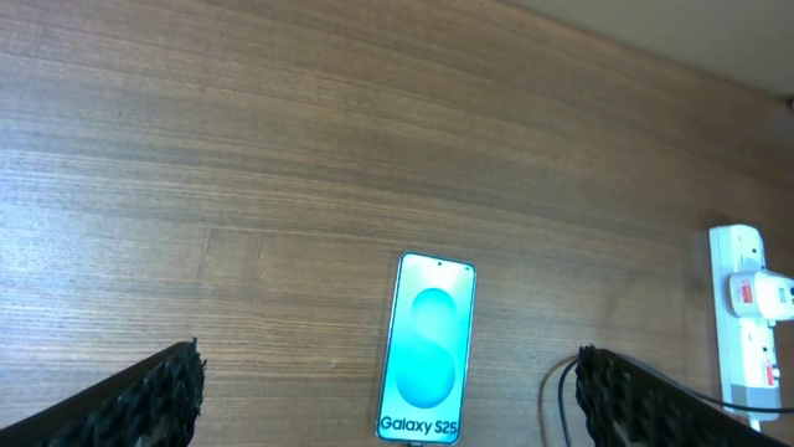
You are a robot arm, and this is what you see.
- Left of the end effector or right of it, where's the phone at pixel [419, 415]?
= right
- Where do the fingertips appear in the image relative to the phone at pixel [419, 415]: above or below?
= above
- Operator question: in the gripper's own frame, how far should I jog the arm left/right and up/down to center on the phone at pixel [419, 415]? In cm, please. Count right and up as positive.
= [1.8, -20.0]
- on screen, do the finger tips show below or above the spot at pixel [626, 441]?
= above
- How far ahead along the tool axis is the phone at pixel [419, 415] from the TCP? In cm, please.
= 14.5
